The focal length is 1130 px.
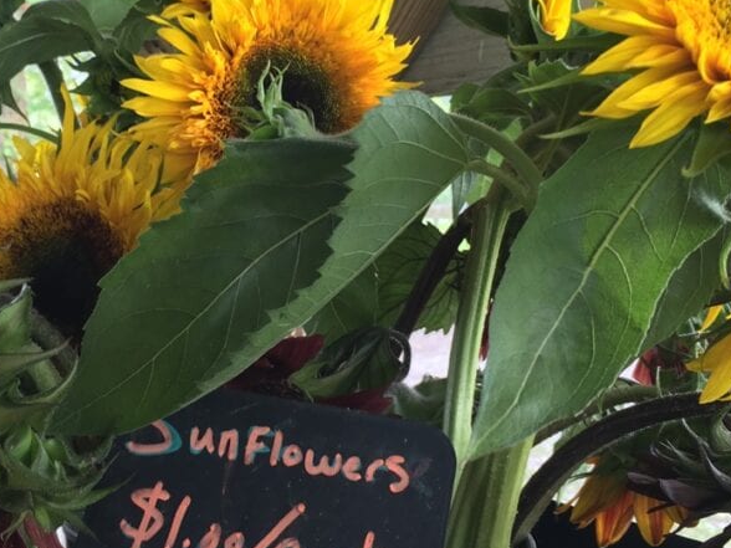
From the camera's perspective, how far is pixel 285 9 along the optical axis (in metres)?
0.44

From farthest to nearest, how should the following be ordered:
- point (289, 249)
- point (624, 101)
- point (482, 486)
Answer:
point (482, 486) → point (289, 249) → point (624, 101)

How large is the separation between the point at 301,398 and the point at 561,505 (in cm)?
20

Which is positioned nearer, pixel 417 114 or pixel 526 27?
pixel 417 114

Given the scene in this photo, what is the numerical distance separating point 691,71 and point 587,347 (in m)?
0.07

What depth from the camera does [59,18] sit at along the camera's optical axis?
0.47m

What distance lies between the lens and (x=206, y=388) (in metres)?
0.32

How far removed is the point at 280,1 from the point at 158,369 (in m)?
0.17

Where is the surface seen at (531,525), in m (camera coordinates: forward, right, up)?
(0.46, 0.07, -0.10)

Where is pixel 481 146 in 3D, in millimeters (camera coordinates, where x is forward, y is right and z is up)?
(395, 40, 45)

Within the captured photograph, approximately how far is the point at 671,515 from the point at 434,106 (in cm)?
25

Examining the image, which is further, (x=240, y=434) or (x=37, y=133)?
(x=37, y=133)

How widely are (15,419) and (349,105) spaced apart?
0.20 metres

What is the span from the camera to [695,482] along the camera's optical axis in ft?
1.40

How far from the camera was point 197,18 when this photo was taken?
1.43 feet

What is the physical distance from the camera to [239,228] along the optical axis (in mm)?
334

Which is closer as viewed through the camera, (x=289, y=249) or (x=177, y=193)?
(x=289, y=249)

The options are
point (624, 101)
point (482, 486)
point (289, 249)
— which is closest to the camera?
point (624, 101)

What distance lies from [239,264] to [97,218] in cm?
11

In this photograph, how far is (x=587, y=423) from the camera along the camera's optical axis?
0.50m

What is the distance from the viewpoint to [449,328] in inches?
20.9

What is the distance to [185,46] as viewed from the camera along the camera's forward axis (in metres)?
0.43

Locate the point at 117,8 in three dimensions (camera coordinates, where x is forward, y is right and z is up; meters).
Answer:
(0.50, -0.11, 0.12)
